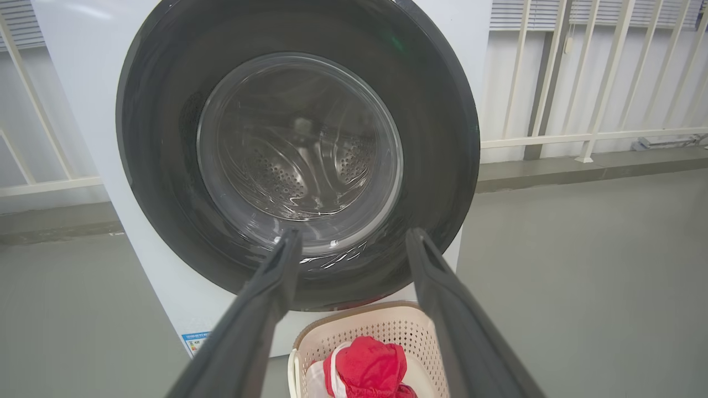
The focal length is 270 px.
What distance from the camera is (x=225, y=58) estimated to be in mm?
335

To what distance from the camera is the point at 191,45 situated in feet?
1.022

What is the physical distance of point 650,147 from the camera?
1.604m

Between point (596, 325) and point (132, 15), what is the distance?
3.552 feet

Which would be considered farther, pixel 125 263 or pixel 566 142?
pixel 566 142

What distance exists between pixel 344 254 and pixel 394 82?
0.291 meters

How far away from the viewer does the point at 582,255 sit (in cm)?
88.8

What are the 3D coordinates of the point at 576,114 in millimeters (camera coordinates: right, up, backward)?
(1281, 456, -1528)

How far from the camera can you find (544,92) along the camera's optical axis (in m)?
1.472

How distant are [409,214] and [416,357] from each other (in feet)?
1.226

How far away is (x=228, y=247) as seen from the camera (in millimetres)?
447

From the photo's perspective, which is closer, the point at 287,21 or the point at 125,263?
the point at 287,21

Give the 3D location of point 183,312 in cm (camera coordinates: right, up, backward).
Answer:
(-32.9, -23.2, -51.9)

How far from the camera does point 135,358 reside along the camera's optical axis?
0.648 metres

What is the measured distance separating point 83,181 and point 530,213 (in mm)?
1919

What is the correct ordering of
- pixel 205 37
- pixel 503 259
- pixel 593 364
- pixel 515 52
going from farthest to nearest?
pixel 515 52, pixel 503 259, pixel 593 364, pixel 205 37

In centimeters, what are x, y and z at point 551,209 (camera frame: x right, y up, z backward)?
(86.0, -7.0, -116.6)

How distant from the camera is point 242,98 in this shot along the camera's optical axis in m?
0.393

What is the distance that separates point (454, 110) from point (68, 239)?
1671mm

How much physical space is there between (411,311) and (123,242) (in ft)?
3.985

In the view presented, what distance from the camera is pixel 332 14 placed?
0.993 feet

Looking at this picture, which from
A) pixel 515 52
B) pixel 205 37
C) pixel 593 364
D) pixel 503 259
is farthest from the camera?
pixel 515 52

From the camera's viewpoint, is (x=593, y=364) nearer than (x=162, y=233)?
No
